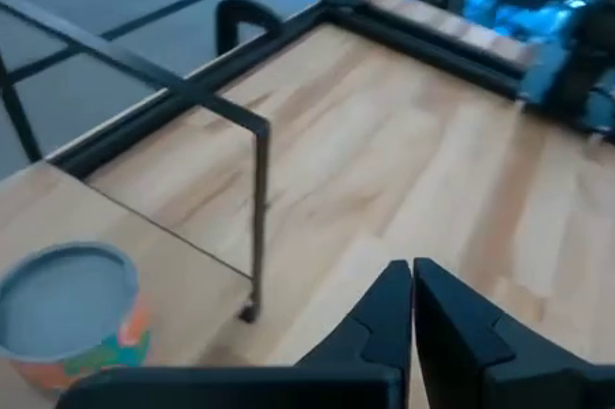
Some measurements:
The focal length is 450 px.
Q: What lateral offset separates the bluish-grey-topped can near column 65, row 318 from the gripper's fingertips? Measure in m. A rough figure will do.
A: 0.15m to the left
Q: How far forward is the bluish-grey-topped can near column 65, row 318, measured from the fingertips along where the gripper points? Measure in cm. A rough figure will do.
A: About 8cm
